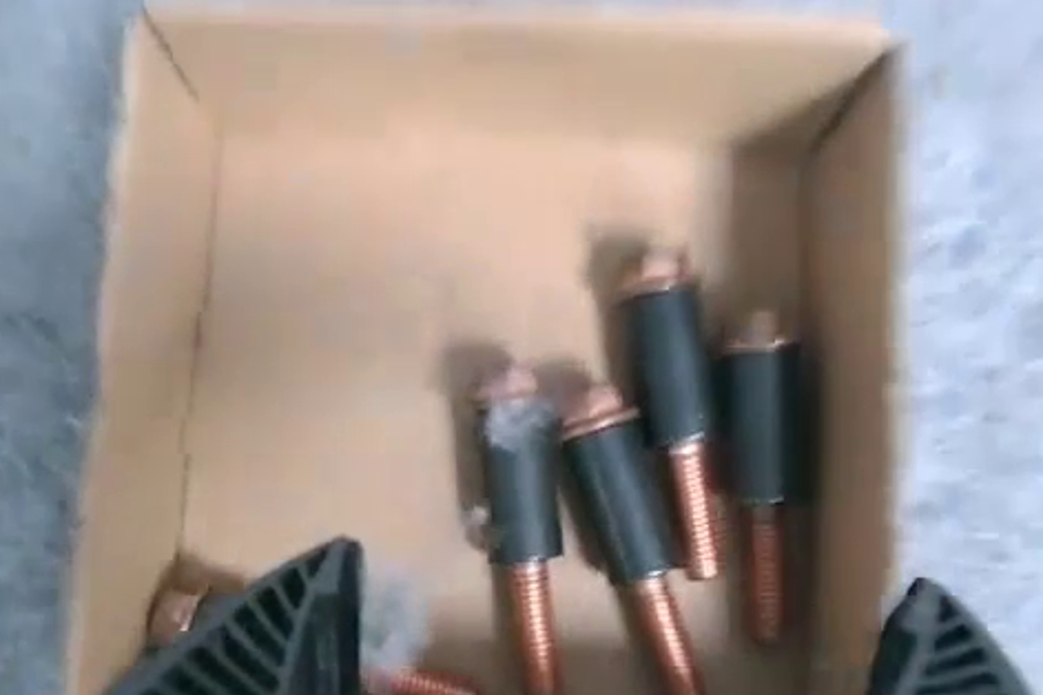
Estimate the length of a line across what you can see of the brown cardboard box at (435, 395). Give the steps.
Physical size ≈ 15.5 cm
Opposite edges: (100, 376), (889, 421)
Size in pixels = √((889 - 100)² + (421 - 376)²) = 790 px
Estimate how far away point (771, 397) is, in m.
0.221
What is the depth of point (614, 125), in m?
0.238
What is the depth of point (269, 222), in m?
0.251
